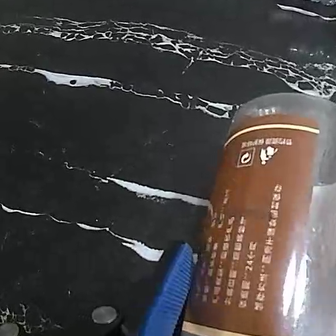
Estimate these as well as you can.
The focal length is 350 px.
Could you figure out which of the point at (238, 299) and the black marbled worktop at (54, 105) is farther away?
the black marbled worktop at (54, 105)

What is the distance between the point at (66, 260) and the point at (146, 117), measured point to point?
0.088m

What's the distance from my viewpoint to the point at (66, 260)?
0.168m

camera to the point at (5, 190) distance pls
0.187m

Report the depth value at the point at (146, 117).
0.195m

Which is closer to the camera if you compare the point at (7, 53) and the point at (245, 192)?
the point at (245, 192)

Looking at this photo, what's the depth of the point at (313, 262)?
0.099m

dist the black marbled worktop at (54, 105) to the point at (7, 53)?
0.072m

